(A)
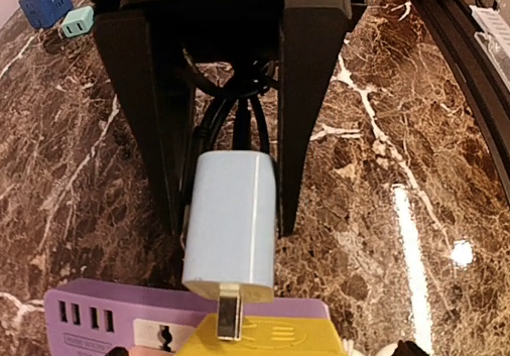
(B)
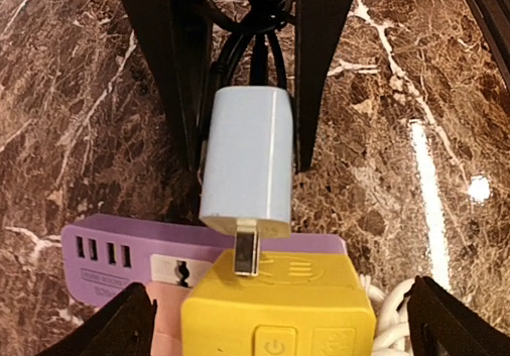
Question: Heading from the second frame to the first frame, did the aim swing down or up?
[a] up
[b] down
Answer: a

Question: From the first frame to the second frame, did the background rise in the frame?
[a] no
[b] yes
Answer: b

